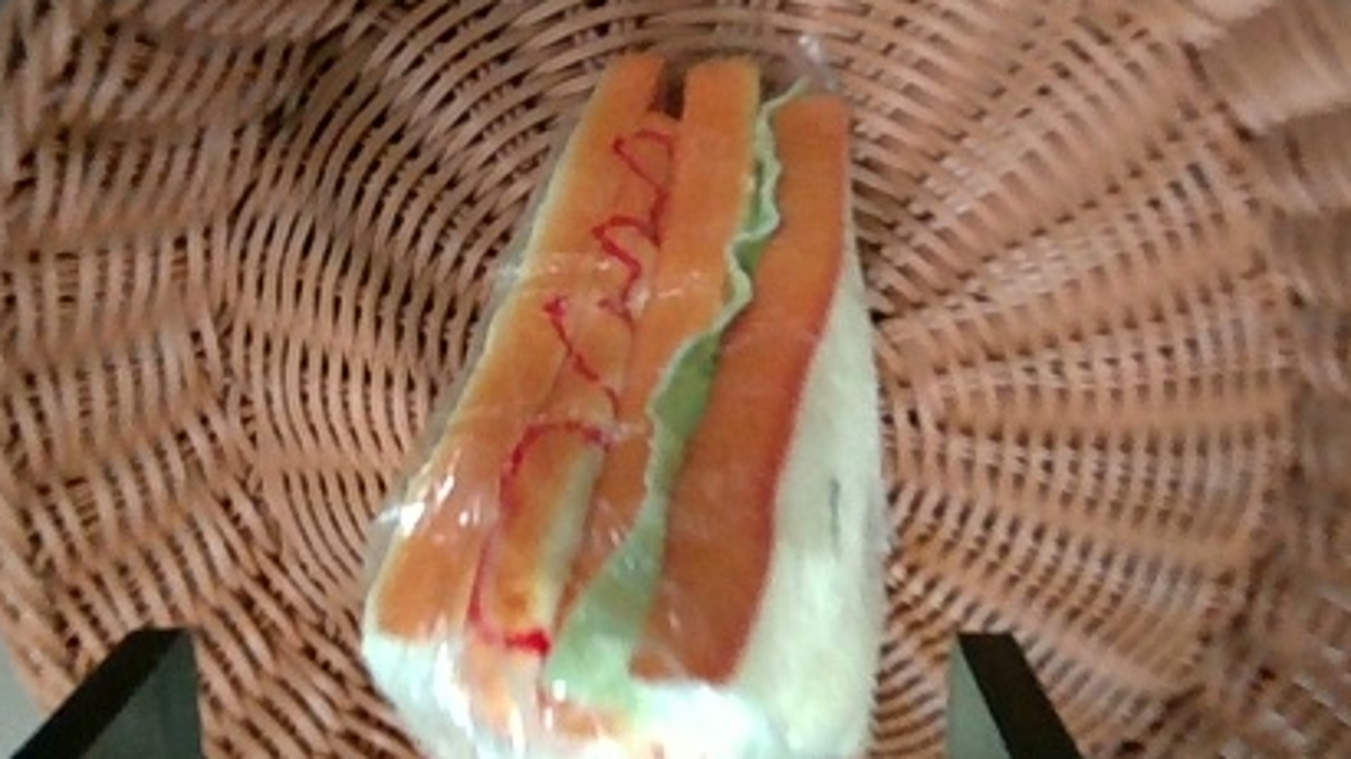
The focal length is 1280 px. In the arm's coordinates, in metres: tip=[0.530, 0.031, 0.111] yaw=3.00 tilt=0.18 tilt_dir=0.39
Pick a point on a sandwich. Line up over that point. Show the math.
Sandwich: pixel (645, 464)
Where the gripper would land: (585, 651)
Gap right in the picture ≈ 0.008 m
Gap up in the picture ≈ 0.026 m
Picture right, in the arm's axes = (cos(yaw), sin(yaw)) = (cos(3.00), sin(3.00)) = (-0.990, 0.141)
Picture up, in the arm's axes = (-sin(yaw), cos(yaw)) = (-0.141, -0.990)
Move = gap right × picture right + gap up × picture up = 0.008 × (-0.990, 0.141) + 0.026 × (-0.141, -0.990) = (-0.012, -0.025) m
New position = tip + move = (0.530, 0.031) + (-0.012, -0.025) = (0.518, 0.006) m
Distance to move = √((-0.012)² + (-0.025)²) = 0.028 m
Lined up already (within 0.02 m)? 0.028 ≥ 0.02, so no
